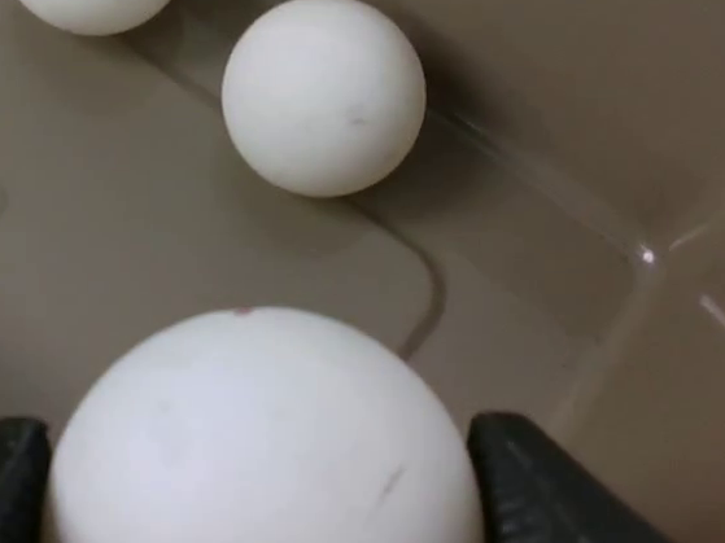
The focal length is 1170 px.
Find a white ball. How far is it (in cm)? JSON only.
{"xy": [263, 519], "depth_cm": 9.0}
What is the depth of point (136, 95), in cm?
24.6
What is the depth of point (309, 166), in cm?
22.3
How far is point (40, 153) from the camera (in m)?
0.241
